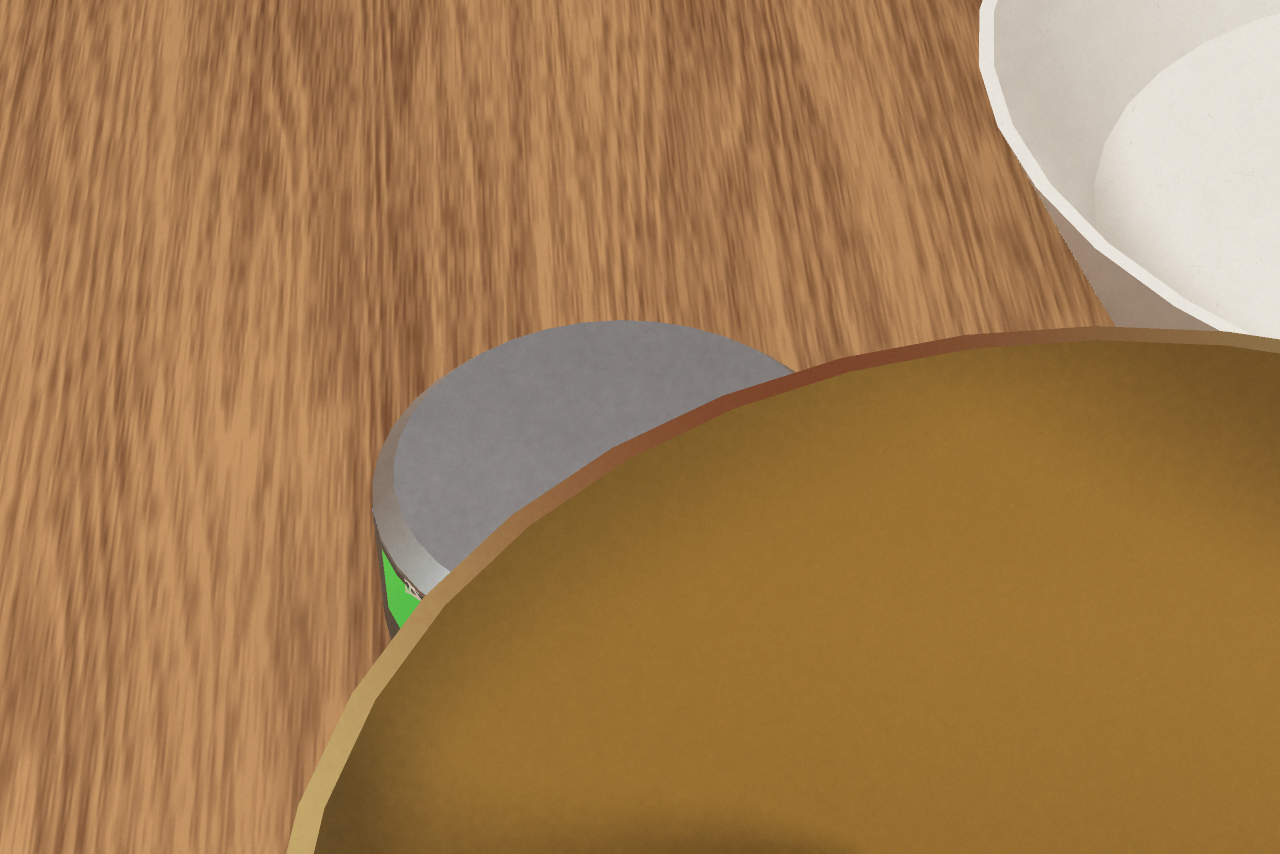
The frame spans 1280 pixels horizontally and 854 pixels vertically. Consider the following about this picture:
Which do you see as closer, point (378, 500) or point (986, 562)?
point (986, 562)

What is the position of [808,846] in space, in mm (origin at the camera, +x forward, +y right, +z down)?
(406, 26, 64)

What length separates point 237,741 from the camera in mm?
458

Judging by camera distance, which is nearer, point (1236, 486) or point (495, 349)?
point (1236, 486)

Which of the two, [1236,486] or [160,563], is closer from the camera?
[1236,486]

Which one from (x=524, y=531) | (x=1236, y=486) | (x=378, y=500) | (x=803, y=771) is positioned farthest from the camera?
(x=378, y=500)

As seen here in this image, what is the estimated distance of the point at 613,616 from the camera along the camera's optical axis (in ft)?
1.15

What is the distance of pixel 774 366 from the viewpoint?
18.75 inches

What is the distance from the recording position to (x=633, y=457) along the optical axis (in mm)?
338

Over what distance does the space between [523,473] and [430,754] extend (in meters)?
0.13

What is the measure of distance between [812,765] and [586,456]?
3.37 inches

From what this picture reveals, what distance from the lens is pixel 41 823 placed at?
44.5cm

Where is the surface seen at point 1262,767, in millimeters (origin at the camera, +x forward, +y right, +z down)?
(398, 93, 51)

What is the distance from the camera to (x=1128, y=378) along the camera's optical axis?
0.36m

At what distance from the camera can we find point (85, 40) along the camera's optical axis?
62.6 centimetres

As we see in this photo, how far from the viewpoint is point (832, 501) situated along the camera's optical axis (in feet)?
1.19

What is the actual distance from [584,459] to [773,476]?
106mm

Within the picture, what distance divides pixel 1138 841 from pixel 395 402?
18.1 centimetres

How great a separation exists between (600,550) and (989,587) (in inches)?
2.66

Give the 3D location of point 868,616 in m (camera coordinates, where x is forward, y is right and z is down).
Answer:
(0.380, 0.033, 0.027)

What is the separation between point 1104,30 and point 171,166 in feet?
0.68

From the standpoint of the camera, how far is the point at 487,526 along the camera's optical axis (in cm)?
44.6

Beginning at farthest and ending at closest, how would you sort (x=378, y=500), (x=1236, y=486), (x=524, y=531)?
(x=378, y=500) → (x=1236, y=486) → (x=524, y=531)
